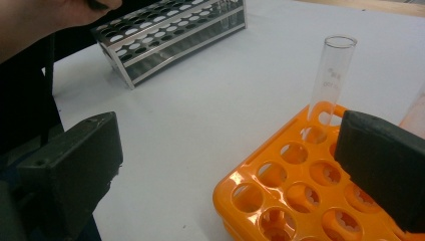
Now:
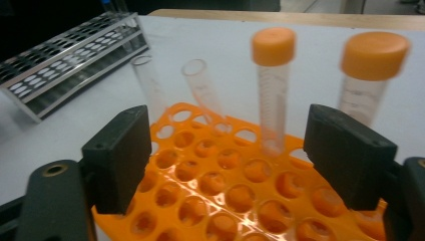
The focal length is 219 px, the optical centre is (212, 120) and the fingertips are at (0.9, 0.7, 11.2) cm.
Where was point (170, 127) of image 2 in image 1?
[316, 129]
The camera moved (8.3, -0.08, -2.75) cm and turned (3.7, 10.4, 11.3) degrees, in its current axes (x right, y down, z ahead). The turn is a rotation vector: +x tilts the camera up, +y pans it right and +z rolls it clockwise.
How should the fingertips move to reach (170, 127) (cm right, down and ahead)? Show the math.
In image 1: (316, 129)
Lens distortion: small
Corrected for the turn = (316, 129) rotated by (-3.7, -10.4, -11.3) degrees = (272, 127)
Parallax in x = 272 − 170 = 102 px
Pixels from centre = 272 − 212 = 60 px
Depth = (focal length × move right − pixels from centre × move ahead) / parallax = (219 × 8.3 − 60 × (-2.75)) / 102 = (1817.7 − (-165)) / 102 = 1982.7 / 102 = 19.4 cm
Right of the camera = (x − centre x) × depth / focal length = (170 − 212) × 19.4 / 219 = -3.7 cm
Down from the camera = (y − centre y) × depth / focal length = (127 − 120) × 19.4 / 219 = 0.6 cm
Offset = (right, down, depth) − fingertips = (-3.7, 0.6, 19.4) − (0.9, 0.7, 11.2) = (-4.6, -0.1, 8.2) cm
Between the fingers? no
